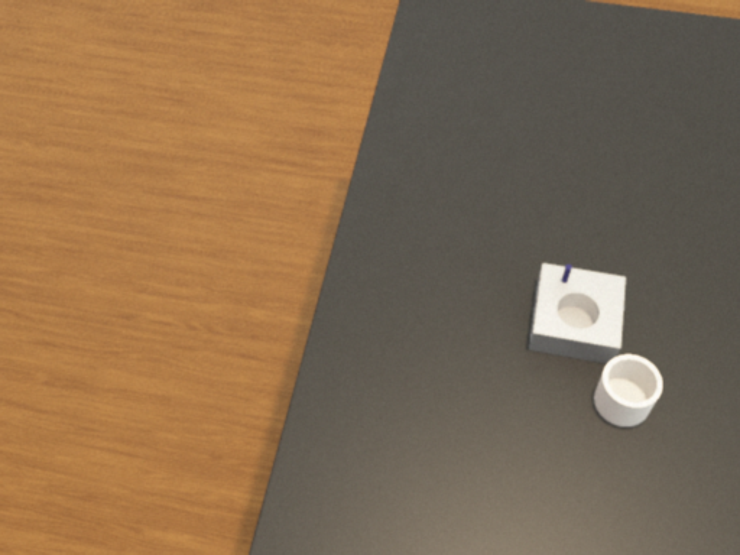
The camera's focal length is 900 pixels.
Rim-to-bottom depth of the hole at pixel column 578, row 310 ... 2.9 cm
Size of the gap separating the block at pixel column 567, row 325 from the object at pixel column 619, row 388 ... 1.4 cm
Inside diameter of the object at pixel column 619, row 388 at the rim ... 4.8 cm
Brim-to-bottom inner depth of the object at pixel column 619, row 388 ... 4.2 cm
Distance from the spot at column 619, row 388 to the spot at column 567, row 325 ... 8.2 cm
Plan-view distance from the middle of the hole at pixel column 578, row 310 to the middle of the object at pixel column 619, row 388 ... 9.5 cm
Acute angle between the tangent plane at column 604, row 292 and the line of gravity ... 90 deg
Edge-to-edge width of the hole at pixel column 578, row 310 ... 4.4 cm
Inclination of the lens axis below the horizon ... 56 deg
